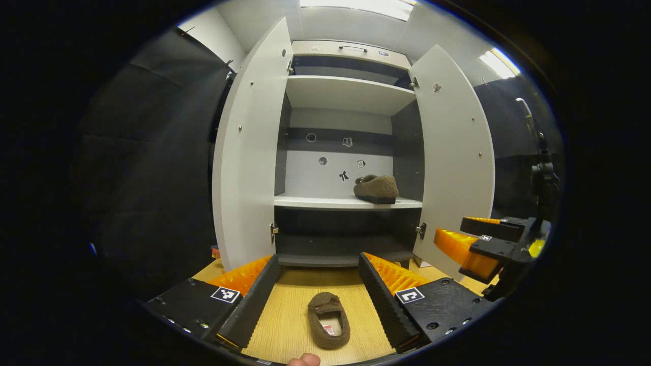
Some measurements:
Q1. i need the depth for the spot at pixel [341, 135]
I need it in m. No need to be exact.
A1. About 0.64 metres.

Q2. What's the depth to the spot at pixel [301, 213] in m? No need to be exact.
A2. 0.62 metres.

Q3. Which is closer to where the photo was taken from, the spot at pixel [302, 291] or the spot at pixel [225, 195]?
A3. The spot at pixel [225, 195] is nearer.

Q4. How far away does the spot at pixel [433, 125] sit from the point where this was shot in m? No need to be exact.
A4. 0.35 metres, roughly.

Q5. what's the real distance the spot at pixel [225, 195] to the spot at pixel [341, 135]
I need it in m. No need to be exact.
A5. Close to 0.57 metres.

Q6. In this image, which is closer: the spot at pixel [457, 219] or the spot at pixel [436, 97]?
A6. The closer one is the spot at pixel [457, 219].

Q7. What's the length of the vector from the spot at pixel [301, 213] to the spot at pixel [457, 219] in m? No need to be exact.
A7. Best guess: 0.52 metres.

